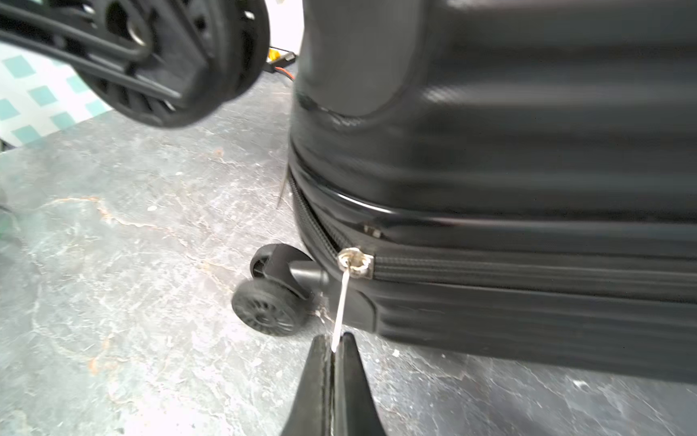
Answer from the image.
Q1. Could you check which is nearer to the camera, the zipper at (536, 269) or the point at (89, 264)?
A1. Going with the zipper at (536, 269).

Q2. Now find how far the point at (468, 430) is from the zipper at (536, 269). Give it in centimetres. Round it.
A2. Roughly 13 centimetres in a straight line.

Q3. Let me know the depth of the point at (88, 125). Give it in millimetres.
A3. I'd say 469 millimetres.

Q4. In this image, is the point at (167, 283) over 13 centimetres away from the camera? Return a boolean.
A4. true

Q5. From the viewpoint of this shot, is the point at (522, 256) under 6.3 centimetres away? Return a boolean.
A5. false

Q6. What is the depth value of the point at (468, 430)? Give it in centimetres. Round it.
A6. 18 centimetres.

